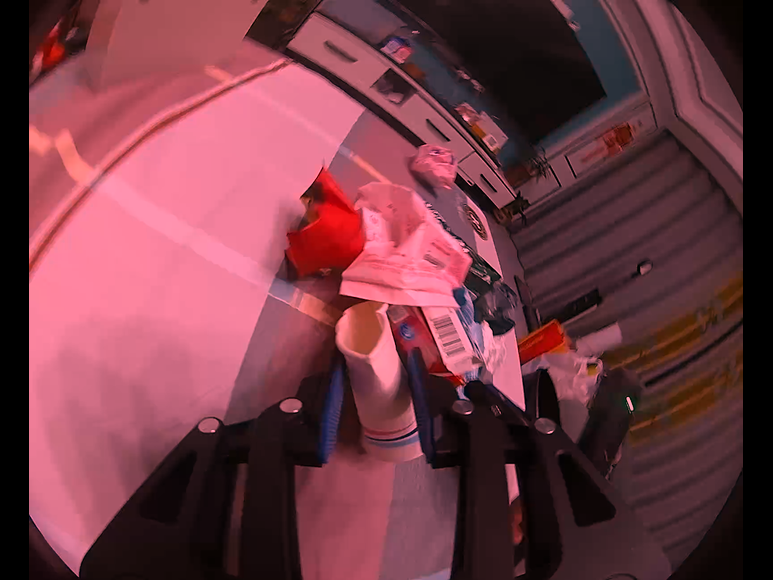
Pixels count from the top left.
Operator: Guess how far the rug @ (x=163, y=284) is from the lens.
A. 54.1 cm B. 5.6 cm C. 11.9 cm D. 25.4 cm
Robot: C.
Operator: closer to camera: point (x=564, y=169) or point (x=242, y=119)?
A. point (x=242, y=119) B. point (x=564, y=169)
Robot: A.
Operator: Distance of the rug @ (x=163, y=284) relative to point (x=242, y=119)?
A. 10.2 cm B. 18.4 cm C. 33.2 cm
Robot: B.
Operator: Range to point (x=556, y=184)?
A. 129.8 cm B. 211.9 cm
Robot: B.
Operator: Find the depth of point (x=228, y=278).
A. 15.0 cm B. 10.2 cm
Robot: A.
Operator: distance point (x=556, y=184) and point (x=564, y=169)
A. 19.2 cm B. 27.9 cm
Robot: A.
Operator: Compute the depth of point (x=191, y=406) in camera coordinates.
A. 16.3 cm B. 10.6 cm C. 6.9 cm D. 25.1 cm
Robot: B.
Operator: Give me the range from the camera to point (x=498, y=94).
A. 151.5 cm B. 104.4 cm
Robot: A.
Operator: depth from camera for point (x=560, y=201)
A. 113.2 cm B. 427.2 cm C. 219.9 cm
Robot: C.
